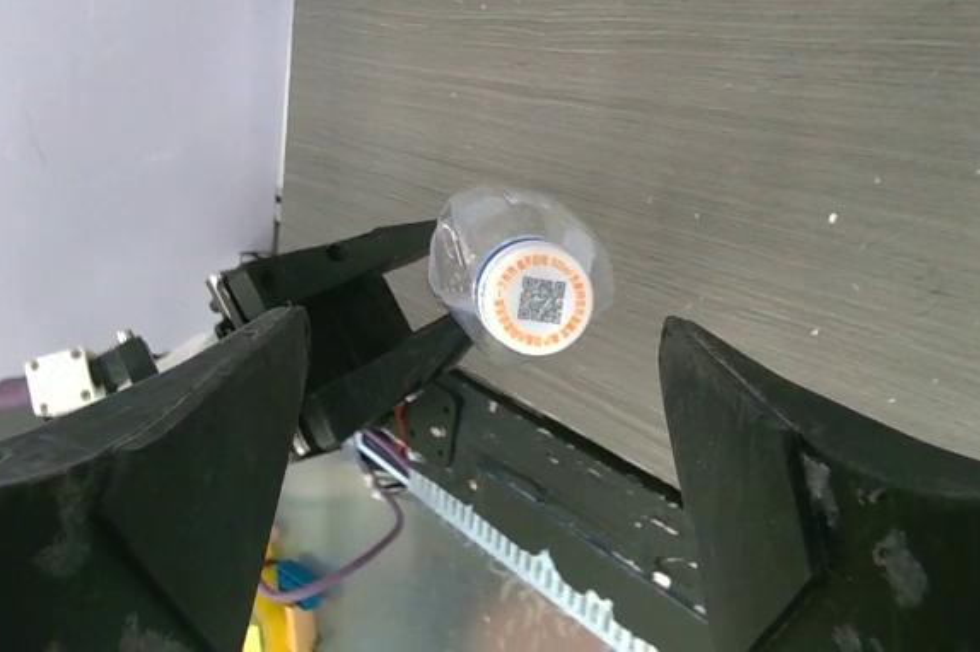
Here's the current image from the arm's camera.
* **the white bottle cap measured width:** 3.1 cm
